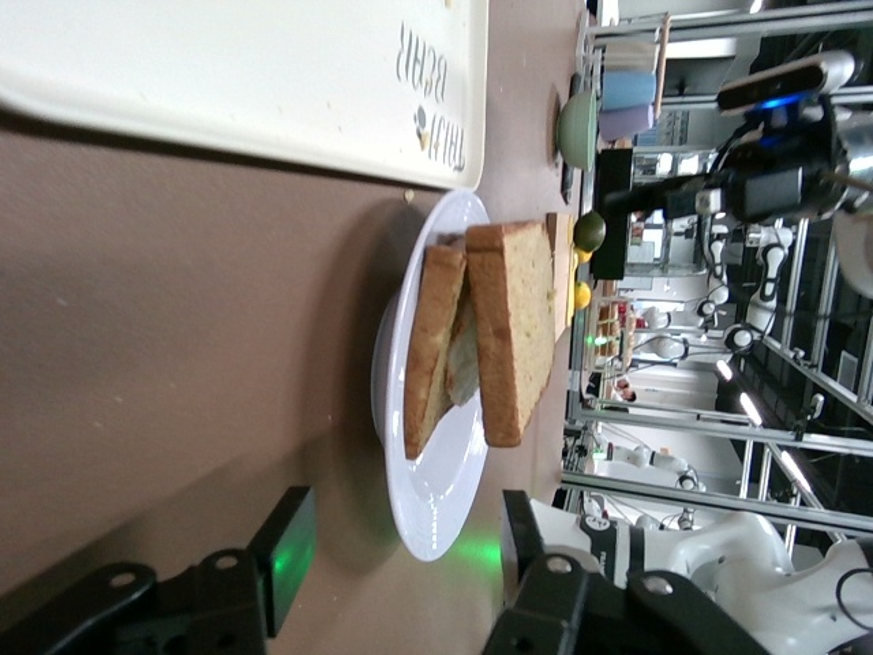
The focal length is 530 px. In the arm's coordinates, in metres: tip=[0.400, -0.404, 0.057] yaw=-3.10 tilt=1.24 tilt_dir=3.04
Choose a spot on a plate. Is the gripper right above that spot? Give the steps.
Plate: at (431, 490)
Where the gripper would land: (236, 499)
Gap right in the picture ≈ 0.135 m
Gap up in the picture ≈ -0.066 m
Picture right, in the arm's axes = (cos(yaw), sin(yaw)) = (cos(-3.10), sin(-3.10)) = (-0.999, -0.042)
Picture up, in the arm's axes = (-sin(yaw), cos(yaw)) = (0.042, -0.999)
Move = gap right * picture right + gap up * picture up = 0.135 * (-0.999, -0.042) + (-0.066) * (0.042, -0.999) = (-0.138, 0.060) m
Goal = tip + move = (0.400, -0.404) + (-0.138, 0.060) = (0.262, -0.344) m
Distance to move = sqrt((-0.138)^2 + 0.060^2) = 0.150 m
Lined up (within 0.02 m)? 0.150 >= 0.02, so no
